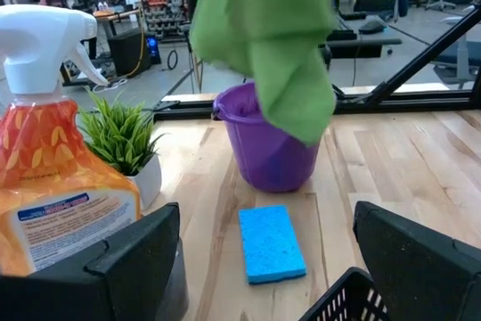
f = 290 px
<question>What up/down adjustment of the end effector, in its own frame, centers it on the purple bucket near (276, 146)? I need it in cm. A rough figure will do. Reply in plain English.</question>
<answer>The up/down offset of the purple bucket near (276, 146) from the tool axis, in gripper coordinates, is 5 centimetres down.</answer>
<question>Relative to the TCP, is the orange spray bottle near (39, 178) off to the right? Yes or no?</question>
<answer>No.</answer>
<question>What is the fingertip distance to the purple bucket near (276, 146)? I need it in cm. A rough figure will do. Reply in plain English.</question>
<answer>The purple bucket near (276, 146) sits 26 centimetres from the gripper's fingertips.</answer>
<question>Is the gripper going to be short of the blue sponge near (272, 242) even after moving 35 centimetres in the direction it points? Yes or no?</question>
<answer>No.</answer>
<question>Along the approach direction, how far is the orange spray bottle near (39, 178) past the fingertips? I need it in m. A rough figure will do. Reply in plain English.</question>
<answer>Counting only the direction the gripper points, the orange spray bottle near (39, 178) is ahead of the jaw tips by 0.09 metres.</answer>
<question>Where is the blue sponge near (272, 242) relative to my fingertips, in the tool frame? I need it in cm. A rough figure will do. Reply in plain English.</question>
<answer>The TCP reaches the blue sponge near (272, 242) after a tool-frame translation of 2 centimetres to the right, 14 centimetres down and 18 centimetres forward.</answer>
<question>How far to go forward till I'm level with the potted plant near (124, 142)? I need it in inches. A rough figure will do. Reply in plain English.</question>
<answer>For the fingertips to be even with the potted plant near (124, 142), the arm must advance 10 inches.</answer>
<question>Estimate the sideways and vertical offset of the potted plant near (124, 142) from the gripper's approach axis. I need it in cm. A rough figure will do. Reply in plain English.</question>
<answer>The in-plane displacement from the gripper axis to the potted plant near (124, 142) amounts to 16 centimetres to the left and 4 centimetres down.</answer>
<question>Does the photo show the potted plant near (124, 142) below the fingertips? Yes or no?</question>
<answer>No.</answer>
